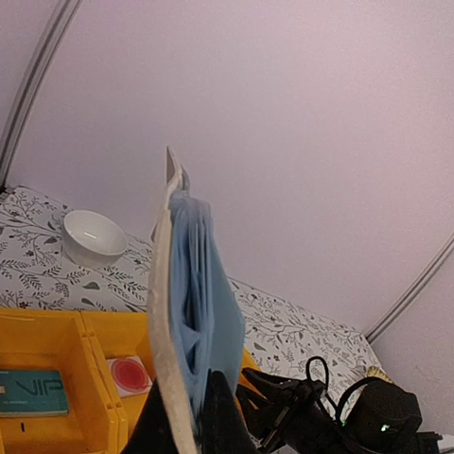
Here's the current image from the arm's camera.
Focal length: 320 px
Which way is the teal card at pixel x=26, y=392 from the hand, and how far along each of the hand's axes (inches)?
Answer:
left by 7.0 / down by 8.0 / forward by 4.6
